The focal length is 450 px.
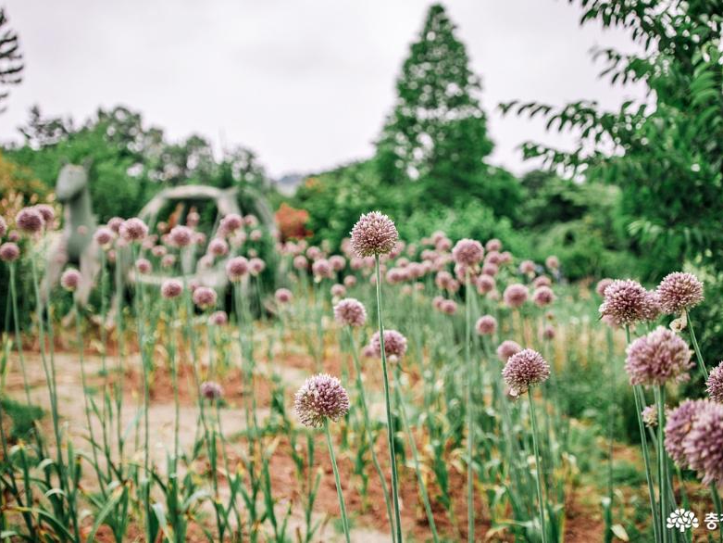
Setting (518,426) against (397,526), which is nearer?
(397,526)

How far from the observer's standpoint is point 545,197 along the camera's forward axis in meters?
22.0

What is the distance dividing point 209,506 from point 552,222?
2233 cm

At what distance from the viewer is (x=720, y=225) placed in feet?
7.76

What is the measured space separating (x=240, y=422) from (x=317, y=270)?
1.57 metres

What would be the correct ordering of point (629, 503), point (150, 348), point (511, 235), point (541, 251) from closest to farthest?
1. point (629, 503)
2. point (150, 348)
3. point (511, 235)
4. point (541, 251)

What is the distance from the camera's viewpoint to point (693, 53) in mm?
2093

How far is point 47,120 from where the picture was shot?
295 inches

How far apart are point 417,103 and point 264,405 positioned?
617 inches

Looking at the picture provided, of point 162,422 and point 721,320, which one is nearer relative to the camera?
point 721,320

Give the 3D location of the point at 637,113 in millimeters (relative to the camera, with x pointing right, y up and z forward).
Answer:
(1385, 792, 2234)

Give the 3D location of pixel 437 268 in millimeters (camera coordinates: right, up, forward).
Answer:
(608, 27, 3592)

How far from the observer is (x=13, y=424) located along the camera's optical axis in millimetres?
2892

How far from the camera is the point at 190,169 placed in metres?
27.0

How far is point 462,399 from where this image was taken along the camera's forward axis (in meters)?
3.27

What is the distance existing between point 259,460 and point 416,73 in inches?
683

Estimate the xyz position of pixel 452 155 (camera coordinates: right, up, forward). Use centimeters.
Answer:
(342, 437, 1688)

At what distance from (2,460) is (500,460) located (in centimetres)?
257

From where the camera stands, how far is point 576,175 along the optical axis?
98.9 inches

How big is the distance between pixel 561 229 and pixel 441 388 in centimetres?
1653

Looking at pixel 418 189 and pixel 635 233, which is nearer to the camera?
pixel 635 233

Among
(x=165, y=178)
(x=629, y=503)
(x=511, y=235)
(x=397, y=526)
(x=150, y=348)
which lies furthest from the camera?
(x=165, y=178)

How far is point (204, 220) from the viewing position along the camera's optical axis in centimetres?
983
